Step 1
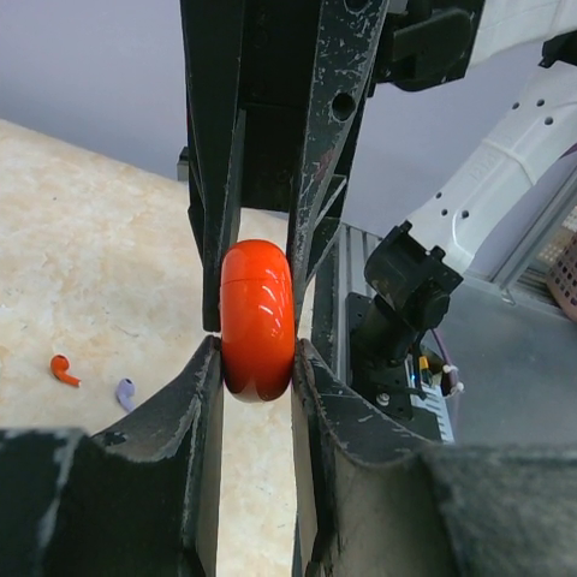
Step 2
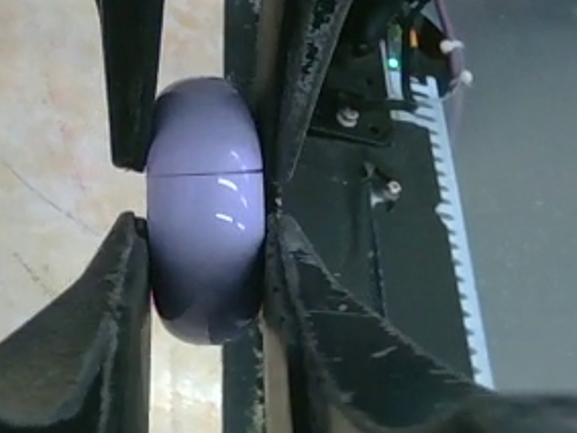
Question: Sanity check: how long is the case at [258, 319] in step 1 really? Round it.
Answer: 2 in

